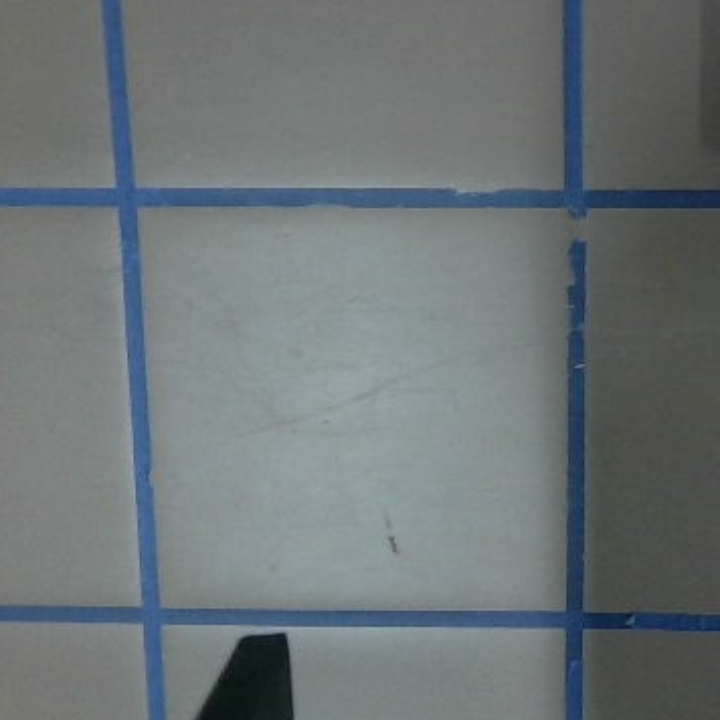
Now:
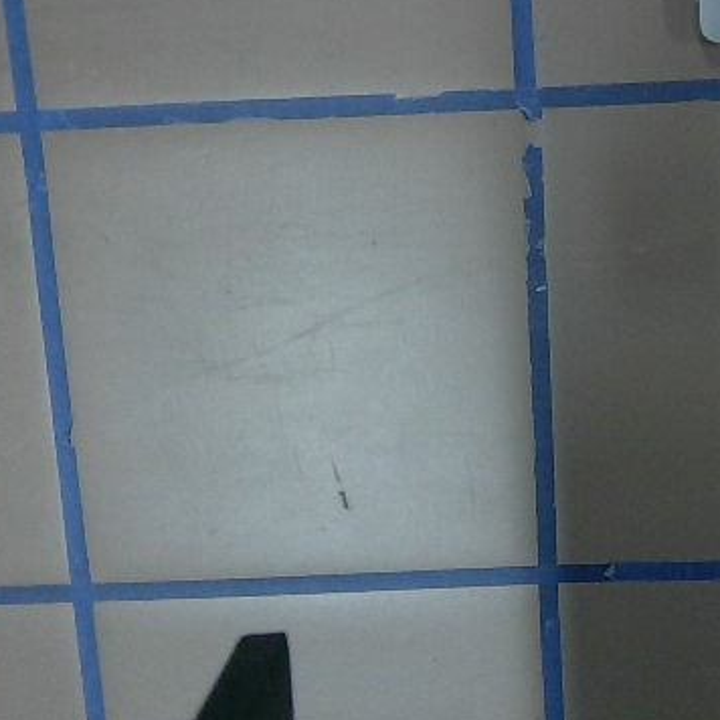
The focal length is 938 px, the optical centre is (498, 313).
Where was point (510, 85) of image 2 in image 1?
[560, 187]
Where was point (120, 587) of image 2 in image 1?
[186, 612]
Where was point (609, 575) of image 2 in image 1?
[630, 623]
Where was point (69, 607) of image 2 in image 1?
[139, 628]
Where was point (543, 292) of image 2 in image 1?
[581, 369]
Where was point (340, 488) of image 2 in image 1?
[390, 534]
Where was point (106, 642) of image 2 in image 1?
[171, 662]
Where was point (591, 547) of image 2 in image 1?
[615, 597]
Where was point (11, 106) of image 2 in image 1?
[111, 183]
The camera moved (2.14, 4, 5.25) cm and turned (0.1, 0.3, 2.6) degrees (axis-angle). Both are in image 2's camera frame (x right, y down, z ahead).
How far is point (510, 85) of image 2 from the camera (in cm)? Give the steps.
Same point in image 1: (560, 187)
Lens distortion: small
With the camera's turn undone = (560, 187) rotated by (-0.1, -0.3, -2.6) degrees = (549, 186)
Shift in y = 186 - 85 = 101 px
Pixels from centre = 186 - 313 = -127 px
Depth = (focal length * move down - pixels from centre * move ahead) / shift = (938 * 4 - (-127) * 5.25) / 101 = (3752 - (-666.75)) / 101 = 4418.75 / 101 = 43.8 cm
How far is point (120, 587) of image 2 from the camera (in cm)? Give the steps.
Same point in image 1: (186, 612)
Lens distortion: small
With the camera's turn undone = (186, 612) rotated by (-0.1, -0.3, -2.6) degrees = (194, 628)
Shift in x = 194 - 120 = 74 px
Pixels from centre = 194 - 498 = -304 px
Depth = (focal length * move right - pixels from centre * move ahead) / shift = (938 * 2.14 - (-304) * 5.25) / 74 = (2007.32 - (-1596)) / 74 = 3603.32 / 74 = 48.7 cm
